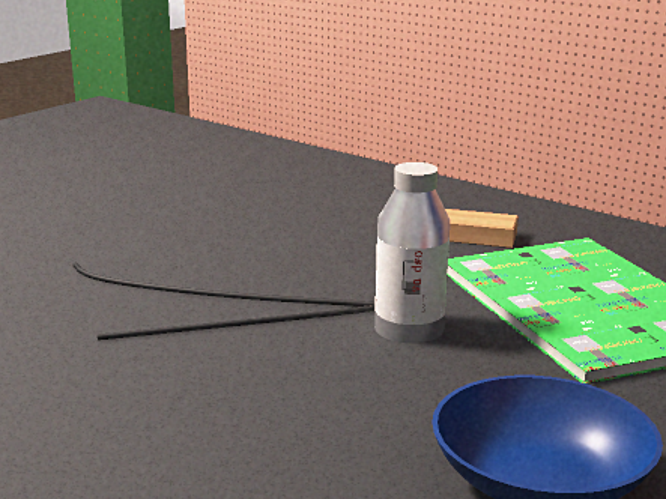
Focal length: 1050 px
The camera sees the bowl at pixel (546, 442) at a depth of 63.9 cm.
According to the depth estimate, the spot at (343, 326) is 79.6 cm from the camera.
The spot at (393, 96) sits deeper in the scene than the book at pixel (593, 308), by 57.7 cm.
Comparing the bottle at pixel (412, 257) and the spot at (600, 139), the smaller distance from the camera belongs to the bottle at pixel (412, 257).
